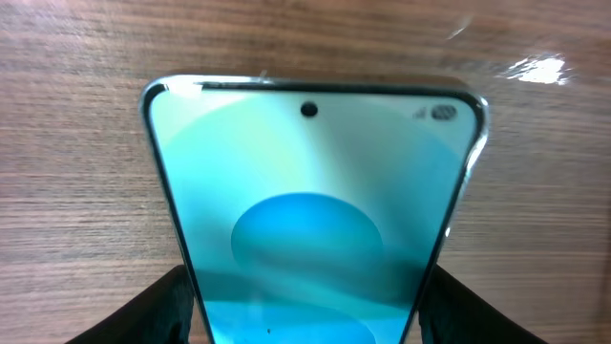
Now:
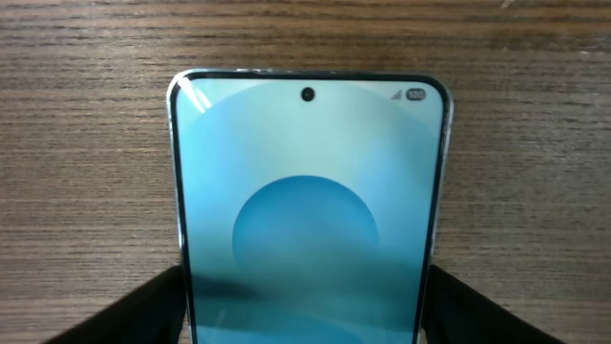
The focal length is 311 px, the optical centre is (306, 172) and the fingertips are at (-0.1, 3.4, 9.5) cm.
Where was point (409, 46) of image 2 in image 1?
[381, 61]
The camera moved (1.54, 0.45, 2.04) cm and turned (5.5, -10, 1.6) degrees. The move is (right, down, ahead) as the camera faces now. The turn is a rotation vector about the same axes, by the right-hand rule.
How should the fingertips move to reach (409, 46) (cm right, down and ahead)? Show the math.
Match in image 1: (381, 61)
Lens distortion: small
Corrected for the turn = (381, 61) rotated by (-5.5, 10, -1.6) degrees = (435, 85)
Parallax in y = 85 − 46 = 39 px
Pixels from centre = 85 − 172 = -87 px
Depth = (focal length × move down − pixels from centre × move ahead) / parallax = (311 × 0.45 − (-87) × 2.04) / 39 = (139.95 − (-177.48)) / 39 = 317.43 / 39 = 8.1 cm
Right of the camera = (x − centre x) × depth / focal length = (409 − 306) × 8.1 / 311 = 2.7 cm
Down from the camera = (y − centre y) × depth / focal length = (46 − 172) × 8.1 / 311 = -3.3 cm
From the fingertips = (right, down, depth) − fingertips = (2.7, -3.3, 8.1) − (-0.1, 3.4, 9.5) = (2.8, -6.7, -1.4) cm
If I closed now, would that point be between the fingertips? no
